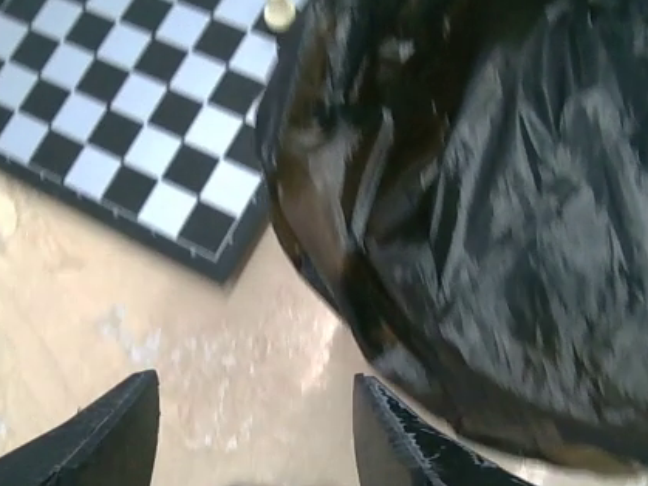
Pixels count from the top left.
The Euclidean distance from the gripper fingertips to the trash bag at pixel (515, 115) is 5 inches.
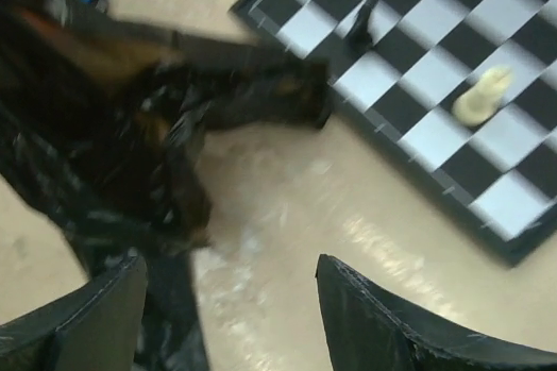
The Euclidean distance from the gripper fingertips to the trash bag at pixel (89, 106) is 6 inches.
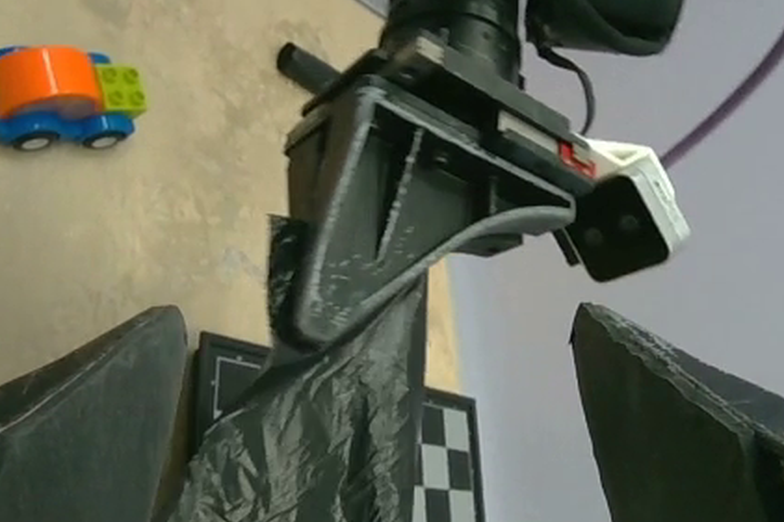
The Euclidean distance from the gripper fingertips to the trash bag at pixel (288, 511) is 4 inches.
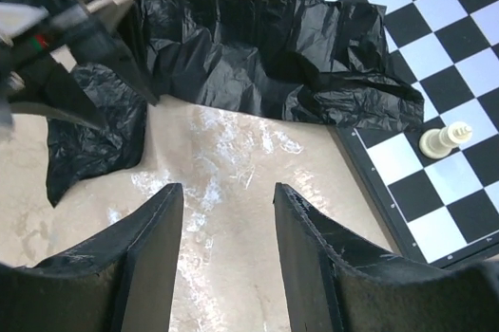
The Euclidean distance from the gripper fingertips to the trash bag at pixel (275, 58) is 10 inches.
